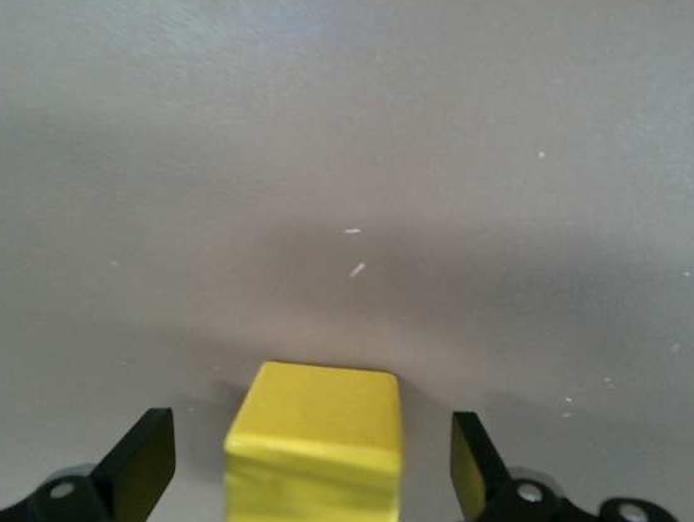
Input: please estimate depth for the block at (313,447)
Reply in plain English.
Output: Measured from the camera, the block at (313,447) is 13.5cm away.
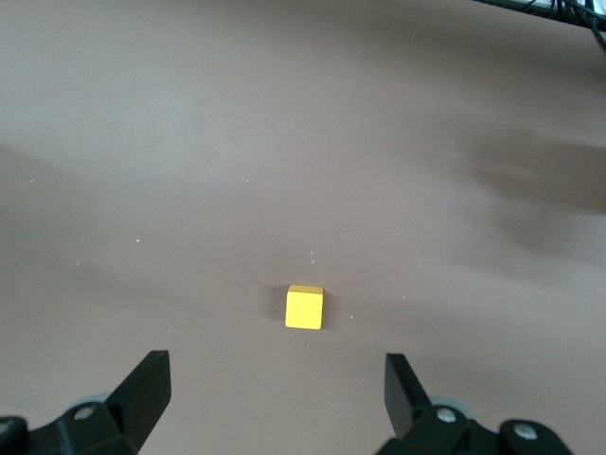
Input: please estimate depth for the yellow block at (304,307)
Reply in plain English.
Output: Measured from the camera, the yellow block at (304,307) is 50.9cm away.
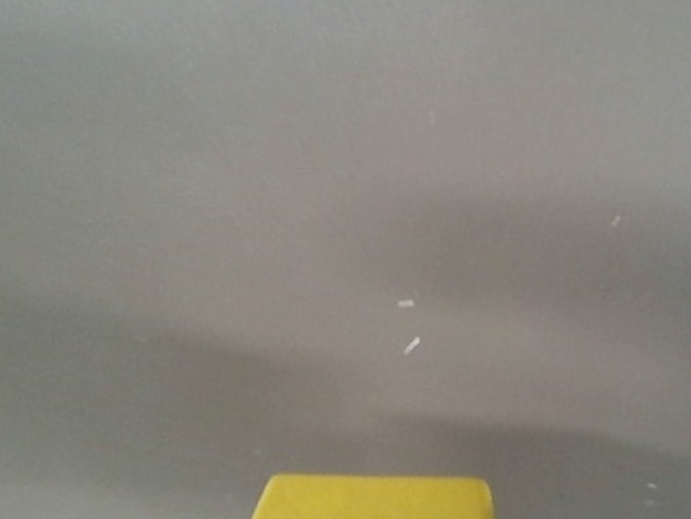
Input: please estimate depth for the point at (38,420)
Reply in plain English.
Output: Measured from the camera, the point at (38,420) is 26.1cm away.
